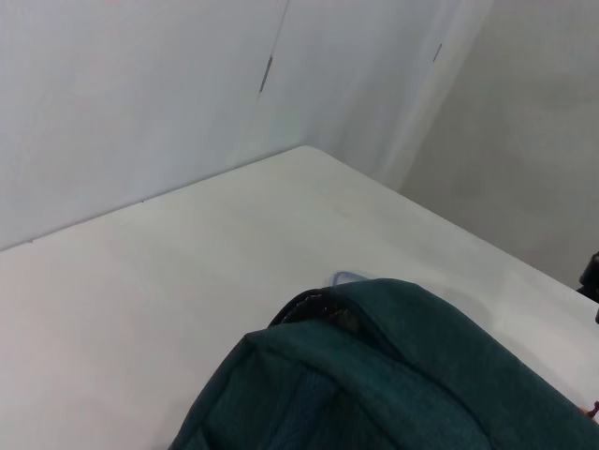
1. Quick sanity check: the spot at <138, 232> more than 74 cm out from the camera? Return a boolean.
False
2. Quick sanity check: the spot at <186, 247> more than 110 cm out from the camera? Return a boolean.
False
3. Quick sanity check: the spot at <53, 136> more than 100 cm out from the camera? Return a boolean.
False
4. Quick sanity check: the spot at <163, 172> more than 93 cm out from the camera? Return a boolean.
False
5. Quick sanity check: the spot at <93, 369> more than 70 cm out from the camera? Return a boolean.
False
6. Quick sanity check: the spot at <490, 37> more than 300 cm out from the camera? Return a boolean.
False
